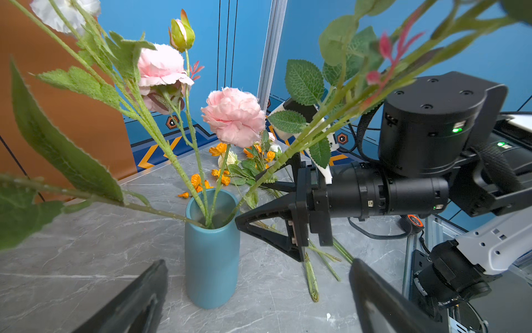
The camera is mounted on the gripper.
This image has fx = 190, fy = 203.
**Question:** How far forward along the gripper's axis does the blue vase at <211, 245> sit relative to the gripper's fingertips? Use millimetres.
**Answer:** About 109 millimetres, forward only.

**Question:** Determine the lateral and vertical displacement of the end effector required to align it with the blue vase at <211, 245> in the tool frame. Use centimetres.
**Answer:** The gripper should go 5.9 centimetres left and 10.8 centimetres down.

